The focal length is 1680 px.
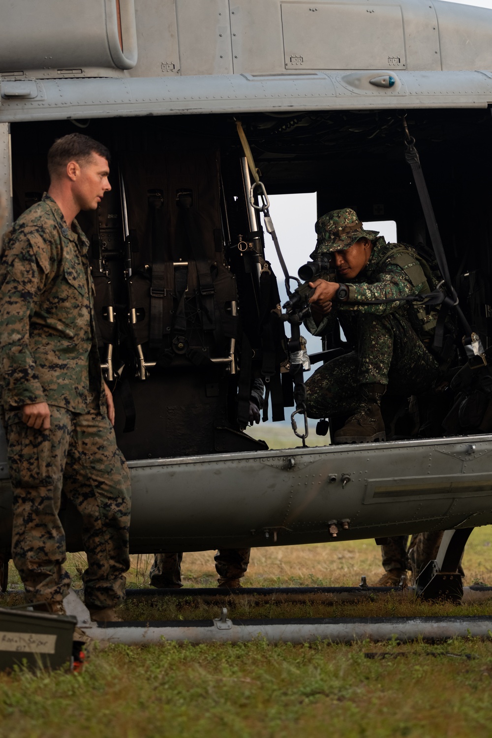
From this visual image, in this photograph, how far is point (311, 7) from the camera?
31.4ft

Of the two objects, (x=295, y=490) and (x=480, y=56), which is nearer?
(x=295, y=490)

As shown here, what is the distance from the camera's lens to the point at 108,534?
297 inches

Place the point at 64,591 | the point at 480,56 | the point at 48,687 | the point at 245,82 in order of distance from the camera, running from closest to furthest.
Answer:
the point at 48,687
the point at 64,591
the point at 245,82
the point at 480,56

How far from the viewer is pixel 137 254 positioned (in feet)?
29.0

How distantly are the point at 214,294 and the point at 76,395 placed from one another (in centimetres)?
174

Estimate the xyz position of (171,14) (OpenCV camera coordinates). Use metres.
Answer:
(-0.41, -1.97, 9.33)

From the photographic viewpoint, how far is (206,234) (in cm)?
911

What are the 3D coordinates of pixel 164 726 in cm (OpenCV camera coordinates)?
(-24, 106, 498)

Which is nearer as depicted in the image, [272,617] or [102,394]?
[102,394]

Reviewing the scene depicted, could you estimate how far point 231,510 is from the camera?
824cm

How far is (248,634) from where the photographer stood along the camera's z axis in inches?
289

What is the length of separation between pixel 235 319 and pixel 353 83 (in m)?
1.35

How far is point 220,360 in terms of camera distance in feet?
28.8

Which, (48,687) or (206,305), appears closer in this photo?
(48,687)

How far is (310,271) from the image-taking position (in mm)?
9039

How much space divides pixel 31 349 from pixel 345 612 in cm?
369

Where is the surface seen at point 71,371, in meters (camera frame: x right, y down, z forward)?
(-0.75, 0.01, 7.20)

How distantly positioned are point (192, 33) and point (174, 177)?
807 mm

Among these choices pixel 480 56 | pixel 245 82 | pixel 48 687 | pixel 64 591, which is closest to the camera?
pixel 48 687

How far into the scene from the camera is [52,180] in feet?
25.0

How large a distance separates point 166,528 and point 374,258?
252 cm

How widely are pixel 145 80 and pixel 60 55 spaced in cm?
44
